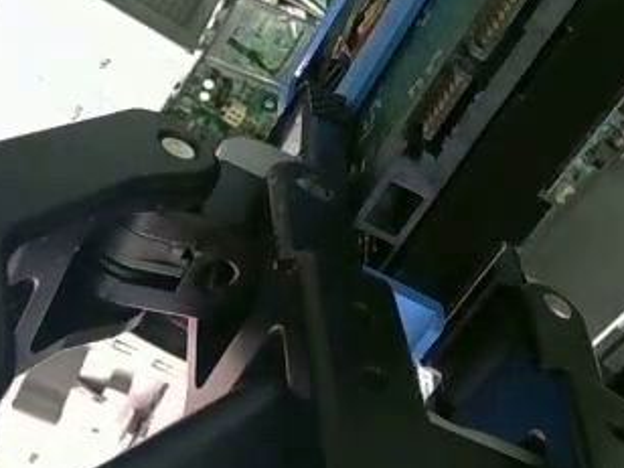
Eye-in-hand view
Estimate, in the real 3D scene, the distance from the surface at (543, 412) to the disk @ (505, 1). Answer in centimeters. 5.5 centimeters.
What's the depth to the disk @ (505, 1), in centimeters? 10.8 centimeters.
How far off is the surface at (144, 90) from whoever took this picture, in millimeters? 339 millimeters.
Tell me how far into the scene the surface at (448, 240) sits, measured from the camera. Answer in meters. 0.123 meters.
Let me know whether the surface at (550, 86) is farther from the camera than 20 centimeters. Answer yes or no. No.
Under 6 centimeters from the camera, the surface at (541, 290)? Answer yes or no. No.
